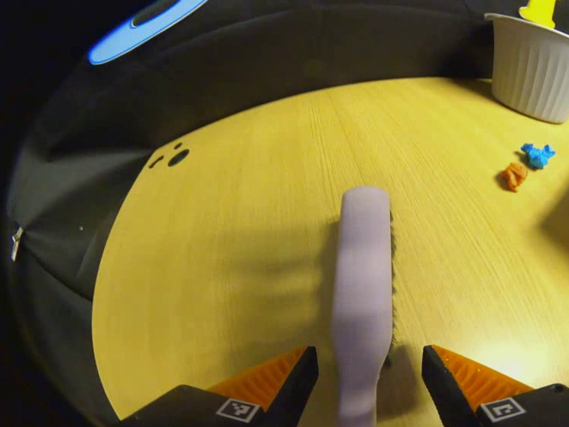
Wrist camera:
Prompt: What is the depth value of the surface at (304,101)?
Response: Approximately 40.9 cm.

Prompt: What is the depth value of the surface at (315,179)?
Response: Approximately 25.5 cm.

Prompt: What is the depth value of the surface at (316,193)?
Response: Approximately 24.2 cm.

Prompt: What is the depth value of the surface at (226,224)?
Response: Approximately 25.8 cm.

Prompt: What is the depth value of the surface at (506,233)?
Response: Approximately 14.0 cm.

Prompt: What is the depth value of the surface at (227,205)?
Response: Approximately 27.8 cm.

